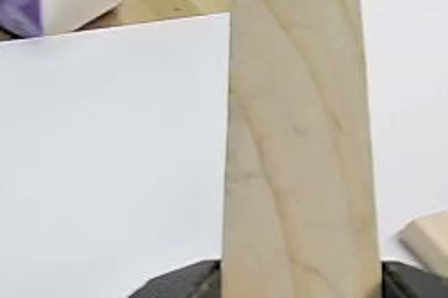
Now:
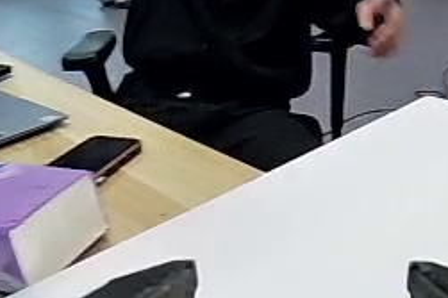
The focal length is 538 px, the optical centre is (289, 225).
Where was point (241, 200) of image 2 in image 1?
hidden
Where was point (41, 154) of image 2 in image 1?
out of view
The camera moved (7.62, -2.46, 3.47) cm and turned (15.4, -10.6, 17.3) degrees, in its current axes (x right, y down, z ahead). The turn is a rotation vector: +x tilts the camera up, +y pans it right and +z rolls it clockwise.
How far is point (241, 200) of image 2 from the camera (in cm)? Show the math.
In image 1: hidden, so can't triangulate
Depth ≈ 48.0 cm
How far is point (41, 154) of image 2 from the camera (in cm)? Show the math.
In image 1: out of view, so can't triangulate
Depth ≈ 61.5 cm
